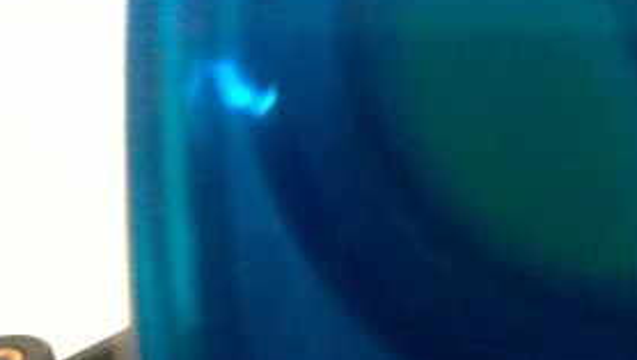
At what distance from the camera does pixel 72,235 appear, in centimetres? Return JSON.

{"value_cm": 22.3}

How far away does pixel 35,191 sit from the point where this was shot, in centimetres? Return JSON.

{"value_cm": 23.1}

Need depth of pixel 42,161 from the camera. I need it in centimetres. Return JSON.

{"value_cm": 23.4}

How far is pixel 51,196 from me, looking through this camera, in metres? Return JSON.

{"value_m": 0.229}

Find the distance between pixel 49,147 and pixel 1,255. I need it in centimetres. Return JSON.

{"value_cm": 5.0}

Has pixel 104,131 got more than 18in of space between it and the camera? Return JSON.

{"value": false}

